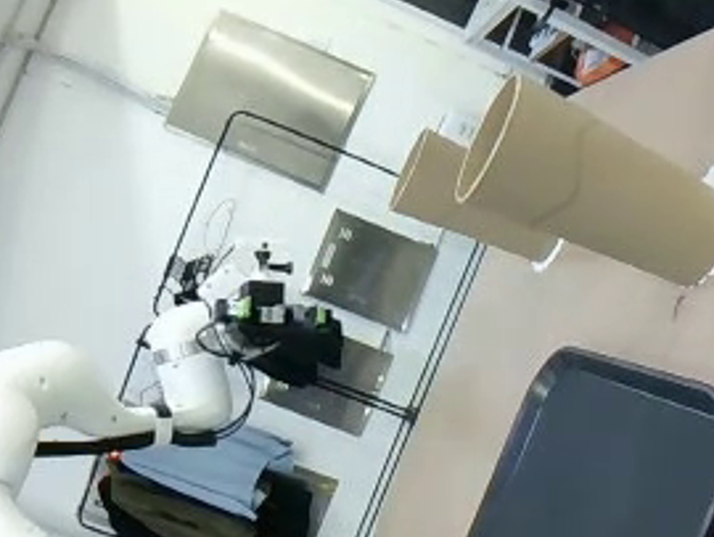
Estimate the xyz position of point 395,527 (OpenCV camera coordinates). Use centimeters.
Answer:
(4.1, 29.2, 105.7)

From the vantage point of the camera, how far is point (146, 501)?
155.28 inches

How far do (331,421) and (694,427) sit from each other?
387.3cm

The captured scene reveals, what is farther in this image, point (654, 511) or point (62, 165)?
point (62, 165)

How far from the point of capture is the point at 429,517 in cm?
93.7

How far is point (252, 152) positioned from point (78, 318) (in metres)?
1.074

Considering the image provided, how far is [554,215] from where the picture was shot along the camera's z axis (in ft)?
1.812

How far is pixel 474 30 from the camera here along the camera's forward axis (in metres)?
3.606

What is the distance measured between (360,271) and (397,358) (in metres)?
0.429

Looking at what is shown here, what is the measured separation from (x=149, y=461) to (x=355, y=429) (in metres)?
0.949

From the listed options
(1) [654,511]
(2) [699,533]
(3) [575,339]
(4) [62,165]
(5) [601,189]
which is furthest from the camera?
(4) [62,165]

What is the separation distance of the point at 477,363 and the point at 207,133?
3480mm

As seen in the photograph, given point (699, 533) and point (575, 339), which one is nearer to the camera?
point (699, 533)

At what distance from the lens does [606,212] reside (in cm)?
54.5

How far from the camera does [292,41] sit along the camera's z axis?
436.5 cm

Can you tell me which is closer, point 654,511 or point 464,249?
point 654,511

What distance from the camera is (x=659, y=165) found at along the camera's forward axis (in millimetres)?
554

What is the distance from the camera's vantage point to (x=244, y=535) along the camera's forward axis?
396.4 cm

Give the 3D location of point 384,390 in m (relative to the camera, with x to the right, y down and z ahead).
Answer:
(0.123, 0.547, 4.320)

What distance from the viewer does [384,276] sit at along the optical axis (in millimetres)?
4355

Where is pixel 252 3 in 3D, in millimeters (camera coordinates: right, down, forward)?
(-500, -1235, 4370)

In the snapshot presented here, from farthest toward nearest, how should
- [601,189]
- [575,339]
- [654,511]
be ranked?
[575,339] > [601,189] > [654,511]

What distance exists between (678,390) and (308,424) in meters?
3.860
